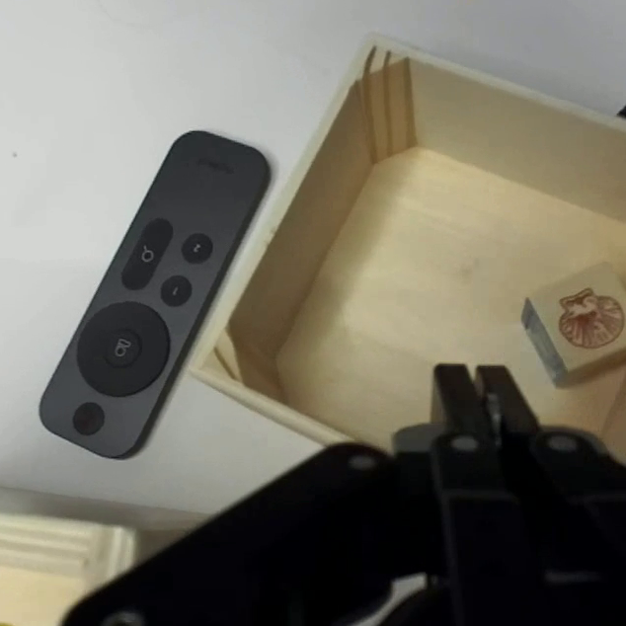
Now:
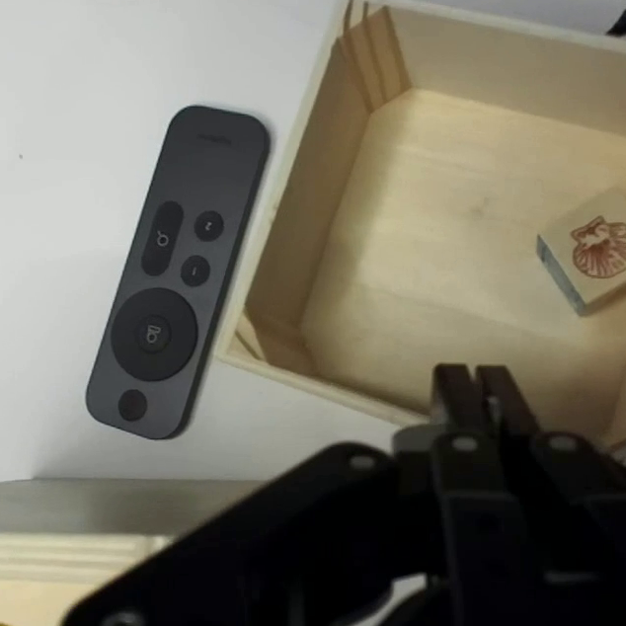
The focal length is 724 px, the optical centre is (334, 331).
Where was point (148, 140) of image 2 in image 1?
[146, 159]
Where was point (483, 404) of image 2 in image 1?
on the gripper
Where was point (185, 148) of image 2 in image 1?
[183, 170]
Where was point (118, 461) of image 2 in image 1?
[63, 477]
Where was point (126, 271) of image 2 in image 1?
[104, 282]
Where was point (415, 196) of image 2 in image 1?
[407, 249]
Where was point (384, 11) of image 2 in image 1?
[405, 62]
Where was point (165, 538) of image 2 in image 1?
[125, 529]
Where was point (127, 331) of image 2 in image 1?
[96, 342]
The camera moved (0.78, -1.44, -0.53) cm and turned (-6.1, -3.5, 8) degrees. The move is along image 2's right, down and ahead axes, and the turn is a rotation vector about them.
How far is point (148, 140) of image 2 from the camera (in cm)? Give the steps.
Same point in image 1: (146, 159)
Lens distortion: small
Corrected for the turn = (146, 159) rotated by (6.1, 3.5, -8) degrees = (160, 104)
Disparity in y = 104 - 140 = -36 px
Pixels from centre = 104 - 331 = -227 px
Depth = (focal length × move down - pixels from centre × move ahead) / disparity = (724 × (-1.44) - (-227) × (-0.53)) / (-36) = (-1042.56 - 120.31) / (-36) = -1162.87 / (-36) = 32.3 cm
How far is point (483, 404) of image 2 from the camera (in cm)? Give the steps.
Same point in image 1: it moves with the camera, so can't triangulate
Depth ≈ 14.7 cm
